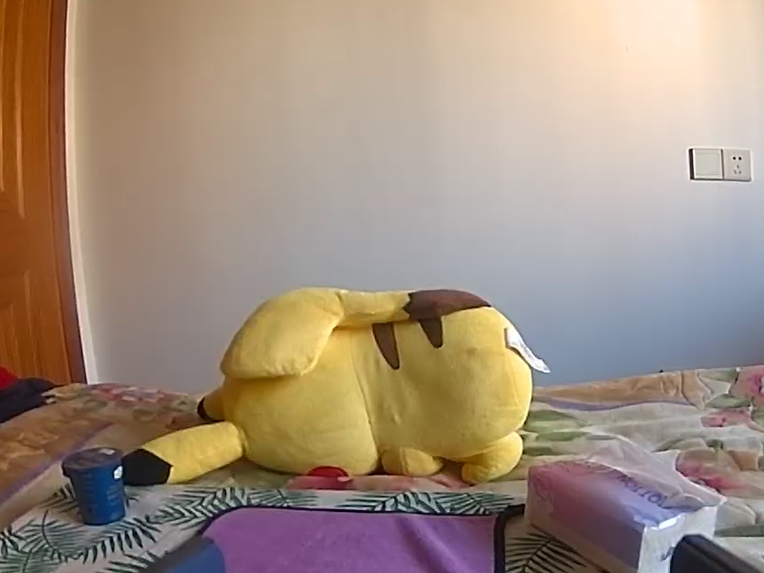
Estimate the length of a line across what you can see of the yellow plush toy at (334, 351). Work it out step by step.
True size ≈ 21.1 cm
Edge pixels: (334, 289), (335, 466)
Apparent size = √((335 - 334)² + (466 - 289)²) = 177 px
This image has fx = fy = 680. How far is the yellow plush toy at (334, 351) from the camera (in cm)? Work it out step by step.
Distance from the camera = focal length × true size / apparent size = 680 × 21.1 / 177 = 81.1 cm
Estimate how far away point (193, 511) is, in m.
0.642
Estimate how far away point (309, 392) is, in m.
0.764
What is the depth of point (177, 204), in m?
1.814
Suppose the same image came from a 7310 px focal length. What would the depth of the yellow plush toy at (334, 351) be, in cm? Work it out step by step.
Distance from the camera = focal length × true size / apparent size = 7310 × 21.1 / 177 = 871.4 cm
